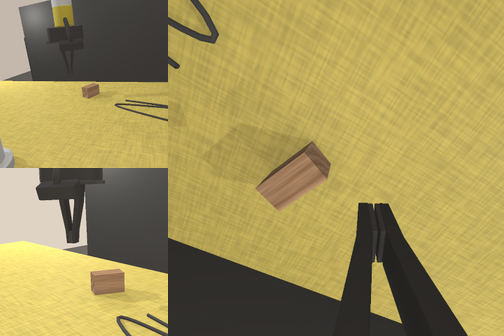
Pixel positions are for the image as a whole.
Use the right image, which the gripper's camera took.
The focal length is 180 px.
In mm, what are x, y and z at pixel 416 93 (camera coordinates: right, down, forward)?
(75, -68, 163)

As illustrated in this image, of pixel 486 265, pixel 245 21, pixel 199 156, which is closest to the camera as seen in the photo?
pixel 245 21

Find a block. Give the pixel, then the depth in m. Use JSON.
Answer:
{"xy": [295, 177], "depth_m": 0.161}

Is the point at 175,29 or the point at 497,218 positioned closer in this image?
the point at 175,29

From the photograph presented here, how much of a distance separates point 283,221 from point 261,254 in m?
0.066

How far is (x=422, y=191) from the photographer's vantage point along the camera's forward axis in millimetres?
200

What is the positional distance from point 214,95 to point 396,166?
190mm

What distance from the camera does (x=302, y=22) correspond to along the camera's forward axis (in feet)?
0.492

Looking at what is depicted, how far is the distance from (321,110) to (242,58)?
3.10 inches

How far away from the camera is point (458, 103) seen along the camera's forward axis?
6.44 inches

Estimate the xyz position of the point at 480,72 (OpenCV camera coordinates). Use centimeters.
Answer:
(12.8, -8.4, 15.3)

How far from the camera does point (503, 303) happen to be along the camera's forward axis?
264 millimetres

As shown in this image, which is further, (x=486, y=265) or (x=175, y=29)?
(x=486, y=265)

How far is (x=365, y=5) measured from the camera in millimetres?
142

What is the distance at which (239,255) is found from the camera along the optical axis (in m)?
0.254

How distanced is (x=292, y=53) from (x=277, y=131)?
0.230ft

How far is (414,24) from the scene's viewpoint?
14.4cm

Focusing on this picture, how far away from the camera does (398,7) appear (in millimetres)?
141
